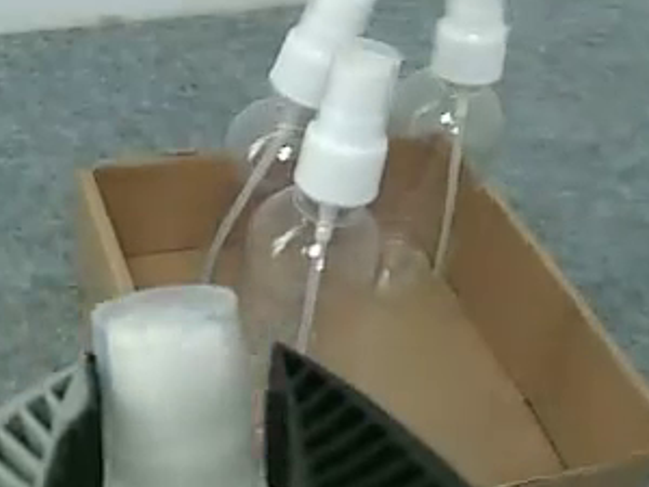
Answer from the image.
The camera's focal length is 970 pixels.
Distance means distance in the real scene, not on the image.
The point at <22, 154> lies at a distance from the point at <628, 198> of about 29 cm.
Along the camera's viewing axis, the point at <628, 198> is 50 cm out.
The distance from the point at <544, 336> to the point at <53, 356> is 18 cm.
